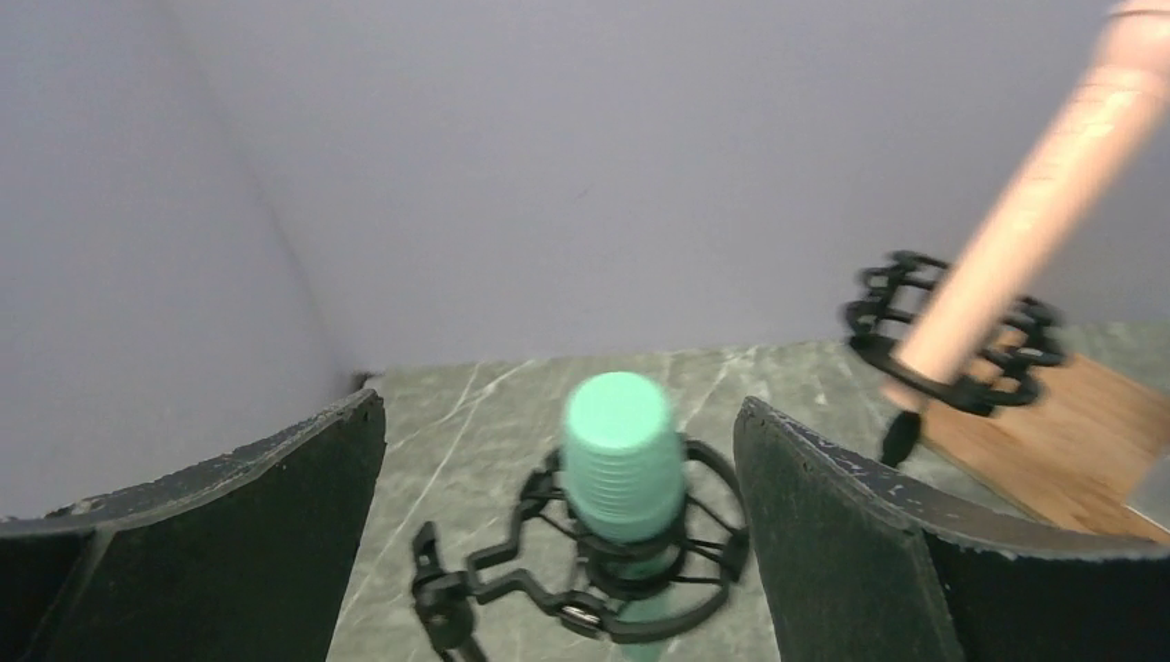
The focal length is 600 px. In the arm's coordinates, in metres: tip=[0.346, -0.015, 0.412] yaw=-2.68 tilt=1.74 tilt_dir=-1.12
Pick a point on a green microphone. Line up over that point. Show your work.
Green microphone: at (622, 455)
Spot straight below the gripper: (587, 607)
Offset right in the image ≈ 0.015 m
Offset up in the image ≈ 0.018 m
Image right, in the arm's axes = (cos(yaw), sin(yaw)) = (cos(-2.68), sin(-2.68)) = (-0.895, -0.445)
Image up, in the arm's axes = (-sin(yaw), cos(yaw)) = (0.445, -0.895)
Move = offset right × image right + offset up × image up = 0.015 × (-0.895, -0.445) + 0.018 × (0.445, -0.895) = (-0.005, -0.023) m
Target = tip + move = (0.346, -0.015) + (-0.005, -0.023) = (0.341, -0.038) m
Distance to move = √((-0.005)² + (-0.023)²) = 0.024 m
Lined up already (within 0.02 m)? 0.024 ≥ 0.02, so no
